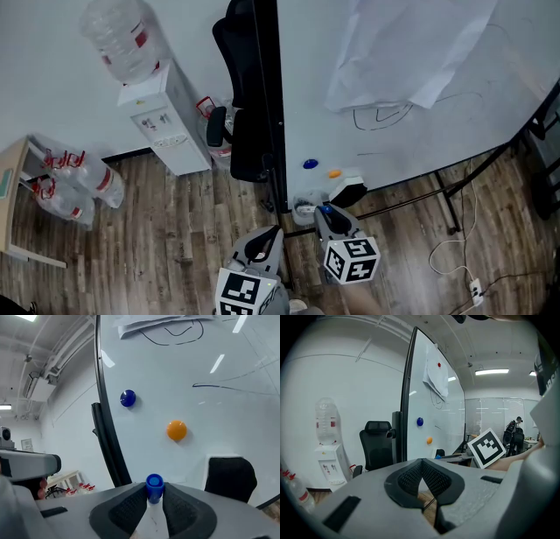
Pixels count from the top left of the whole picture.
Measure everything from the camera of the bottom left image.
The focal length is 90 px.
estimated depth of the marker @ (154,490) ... 88 mm
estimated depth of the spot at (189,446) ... 125 mm
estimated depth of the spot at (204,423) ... 117 mm
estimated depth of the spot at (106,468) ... 1436 mm
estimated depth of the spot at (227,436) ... 101 mm
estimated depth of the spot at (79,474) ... 1793 mm
